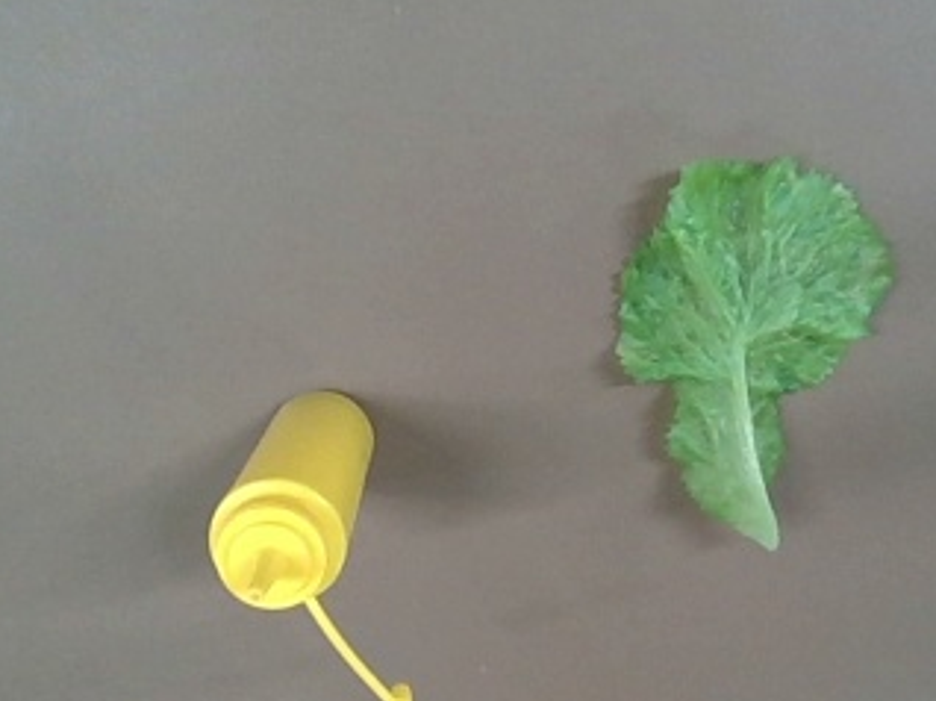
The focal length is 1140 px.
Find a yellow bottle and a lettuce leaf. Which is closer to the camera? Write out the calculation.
Yellow bottle: at (284, 516), depth ≈ 38.6 cm
Lettuce leaf: at (760, 272), depth ≈ 49.5 cm
Depths: 38.6 < 49.5
Closer: yellow bottle
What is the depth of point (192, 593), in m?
0.551
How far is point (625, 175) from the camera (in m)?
0.497
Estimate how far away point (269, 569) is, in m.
0.385
